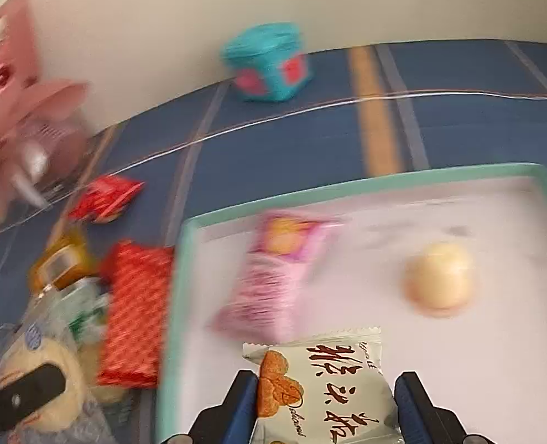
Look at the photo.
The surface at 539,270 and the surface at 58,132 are 0.561m apart.
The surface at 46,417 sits 0.129m from the camera.
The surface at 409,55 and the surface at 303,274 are 0.365m apart.
